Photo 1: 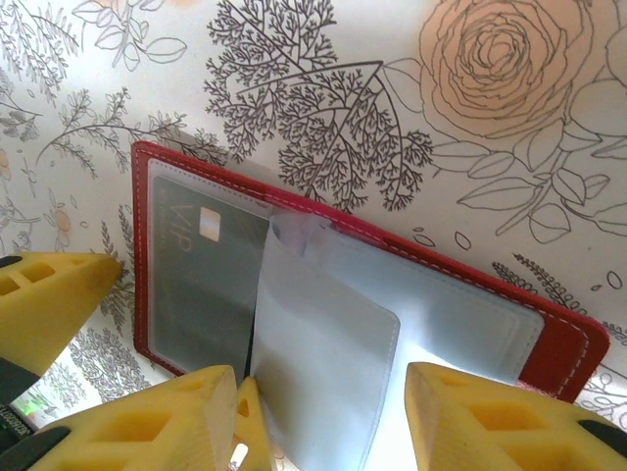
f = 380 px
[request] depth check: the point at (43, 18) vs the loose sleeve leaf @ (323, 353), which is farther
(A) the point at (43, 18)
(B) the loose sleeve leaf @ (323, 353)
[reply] A
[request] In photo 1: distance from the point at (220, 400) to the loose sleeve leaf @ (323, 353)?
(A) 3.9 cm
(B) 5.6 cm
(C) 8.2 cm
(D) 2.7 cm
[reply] A
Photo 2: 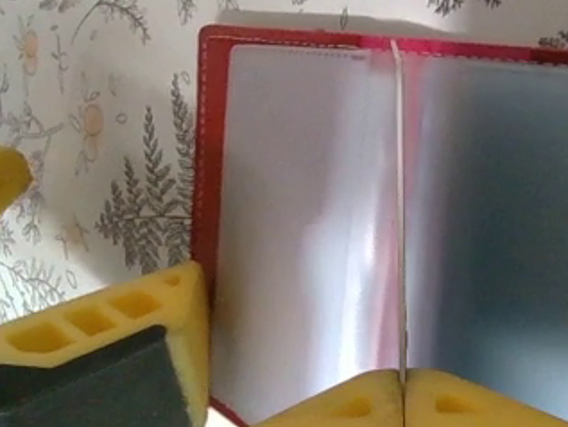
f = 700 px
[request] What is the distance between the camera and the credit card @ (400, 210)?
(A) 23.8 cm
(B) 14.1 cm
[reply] B
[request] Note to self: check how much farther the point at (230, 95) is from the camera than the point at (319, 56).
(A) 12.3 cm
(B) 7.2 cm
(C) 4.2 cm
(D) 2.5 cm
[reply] D
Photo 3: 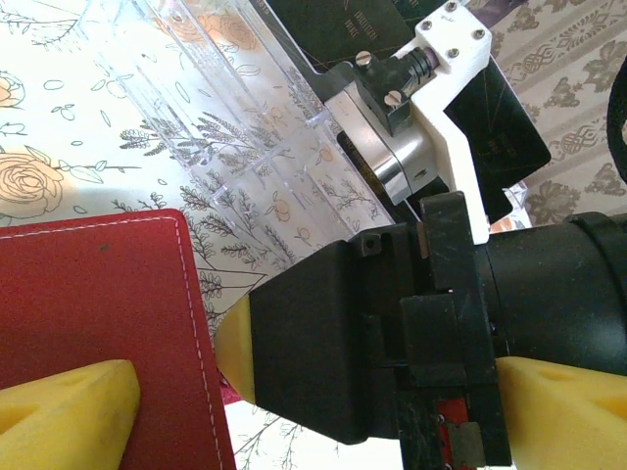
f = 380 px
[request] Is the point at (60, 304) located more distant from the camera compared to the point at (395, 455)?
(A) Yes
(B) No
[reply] B
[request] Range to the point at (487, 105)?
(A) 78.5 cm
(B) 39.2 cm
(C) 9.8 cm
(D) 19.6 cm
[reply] D
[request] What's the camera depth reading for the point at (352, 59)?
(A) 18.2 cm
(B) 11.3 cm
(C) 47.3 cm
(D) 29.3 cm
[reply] A
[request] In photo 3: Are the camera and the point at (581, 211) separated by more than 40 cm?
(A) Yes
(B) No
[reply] A
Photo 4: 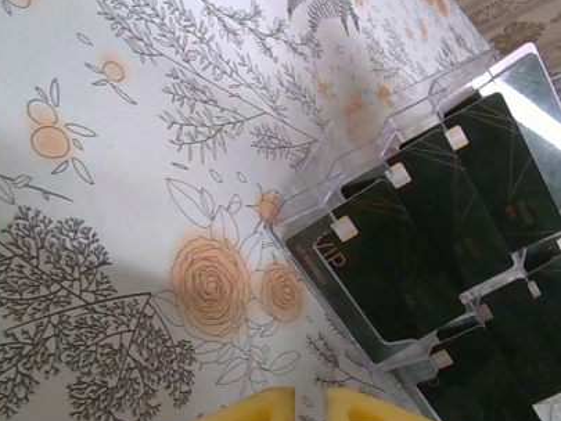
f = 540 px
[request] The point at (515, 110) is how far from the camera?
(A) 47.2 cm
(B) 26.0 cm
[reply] B
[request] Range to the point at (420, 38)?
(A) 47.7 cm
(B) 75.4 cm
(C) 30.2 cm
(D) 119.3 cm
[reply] A
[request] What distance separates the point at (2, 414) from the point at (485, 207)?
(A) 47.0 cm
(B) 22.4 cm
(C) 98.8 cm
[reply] B
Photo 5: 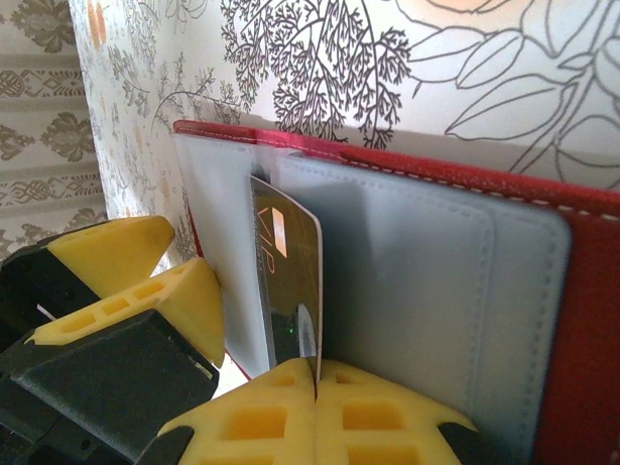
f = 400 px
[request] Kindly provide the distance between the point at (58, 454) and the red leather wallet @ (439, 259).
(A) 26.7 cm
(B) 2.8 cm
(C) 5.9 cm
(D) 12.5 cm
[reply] D
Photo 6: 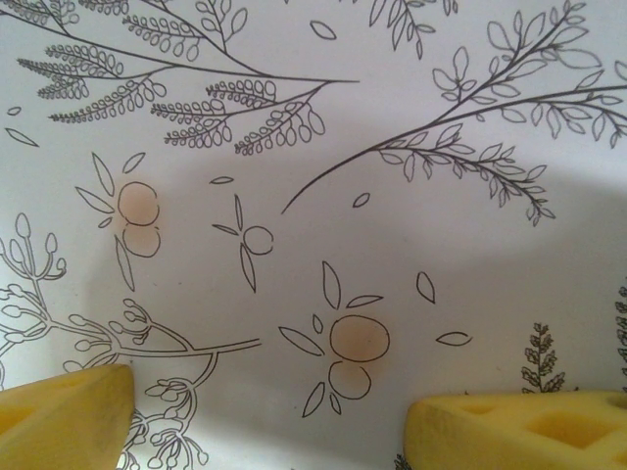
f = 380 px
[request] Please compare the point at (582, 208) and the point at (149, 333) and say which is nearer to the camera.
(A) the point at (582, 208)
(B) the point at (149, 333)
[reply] A
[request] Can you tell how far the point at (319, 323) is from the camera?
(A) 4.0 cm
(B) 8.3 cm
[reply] B
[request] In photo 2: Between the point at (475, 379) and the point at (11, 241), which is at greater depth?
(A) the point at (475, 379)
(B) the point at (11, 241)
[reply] B
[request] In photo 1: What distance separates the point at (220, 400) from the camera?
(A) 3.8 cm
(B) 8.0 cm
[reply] B
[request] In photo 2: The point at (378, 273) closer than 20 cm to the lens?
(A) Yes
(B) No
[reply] A
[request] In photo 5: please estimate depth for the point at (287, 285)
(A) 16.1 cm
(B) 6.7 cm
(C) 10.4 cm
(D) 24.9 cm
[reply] C
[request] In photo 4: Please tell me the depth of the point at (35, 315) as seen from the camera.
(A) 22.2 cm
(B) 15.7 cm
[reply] B
